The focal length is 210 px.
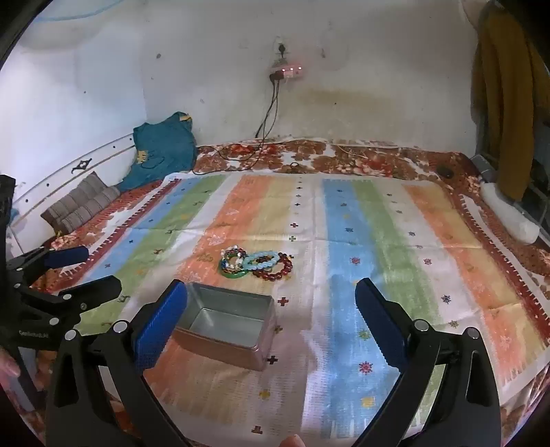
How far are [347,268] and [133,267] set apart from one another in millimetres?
497

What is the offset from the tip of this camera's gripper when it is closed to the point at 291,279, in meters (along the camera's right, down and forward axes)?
(0.031, 0.069, 0.270)

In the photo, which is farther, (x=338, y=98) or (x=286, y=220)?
(x=338, y=98)

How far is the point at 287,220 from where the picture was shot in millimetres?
568

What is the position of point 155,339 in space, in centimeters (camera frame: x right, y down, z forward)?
(-5.2, 4.9, 7.0)

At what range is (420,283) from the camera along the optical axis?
35.1cm

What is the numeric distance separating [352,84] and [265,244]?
92.6 cm

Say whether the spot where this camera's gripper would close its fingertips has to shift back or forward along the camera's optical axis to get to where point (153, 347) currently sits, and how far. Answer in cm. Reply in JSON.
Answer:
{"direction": "back", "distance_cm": 6.2}

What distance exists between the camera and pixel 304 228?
1.755 ft

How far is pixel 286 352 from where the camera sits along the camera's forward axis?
0.270m

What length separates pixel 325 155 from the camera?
0.956 meters

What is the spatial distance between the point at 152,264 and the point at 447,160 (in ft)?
4.300

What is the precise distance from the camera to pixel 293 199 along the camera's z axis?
669 mm

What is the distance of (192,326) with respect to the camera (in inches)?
12.19

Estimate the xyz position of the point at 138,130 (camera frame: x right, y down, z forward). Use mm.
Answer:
(-876, -606, 1054)

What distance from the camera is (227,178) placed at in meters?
0.842

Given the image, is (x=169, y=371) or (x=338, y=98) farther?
(x=338, y=98)

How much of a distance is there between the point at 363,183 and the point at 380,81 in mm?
598

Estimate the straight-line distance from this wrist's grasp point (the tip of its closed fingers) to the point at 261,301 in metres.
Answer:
0.186

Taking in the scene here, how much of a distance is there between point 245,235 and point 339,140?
794 millimetres

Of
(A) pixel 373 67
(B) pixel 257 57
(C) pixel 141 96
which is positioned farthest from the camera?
(C) pixel 141 96

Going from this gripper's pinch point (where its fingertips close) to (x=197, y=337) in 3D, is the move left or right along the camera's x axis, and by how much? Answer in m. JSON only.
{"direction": "left", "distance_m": 0.101}

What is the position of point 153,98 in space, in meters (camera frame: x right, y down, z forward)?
(-0.825, -0.857, 1.072)

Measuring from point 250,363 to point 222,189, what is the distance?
62.7 cm

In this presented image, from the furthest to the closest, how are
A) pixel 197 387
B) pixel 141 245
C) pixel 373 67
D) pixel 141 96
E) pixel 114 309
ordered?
pixel 141 96 → pixel 373 67 → pixel 141 245 → pixel 114 309 → pixel 197 387

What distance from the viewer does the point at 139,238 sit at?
0.532m
